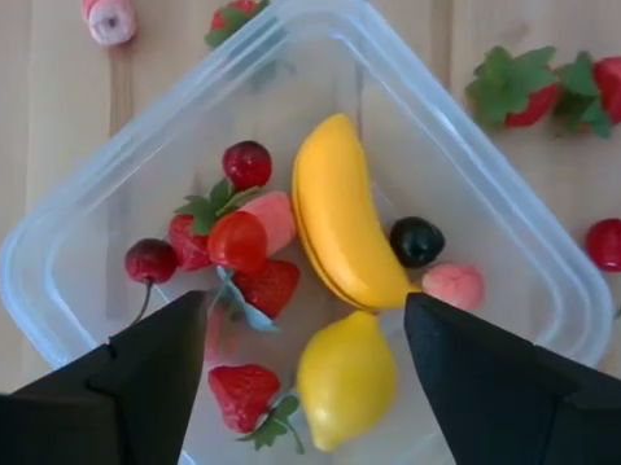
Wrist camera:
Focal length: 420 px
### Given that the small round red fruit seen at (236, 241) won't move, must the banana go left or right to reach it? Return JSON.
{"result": "left"}

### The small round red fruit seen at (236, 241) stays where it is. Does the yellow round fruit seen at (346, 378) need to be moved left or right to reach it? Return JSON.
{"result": "left"}

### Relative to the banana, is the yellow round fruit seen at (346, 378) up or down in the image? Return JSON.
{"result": "down"}

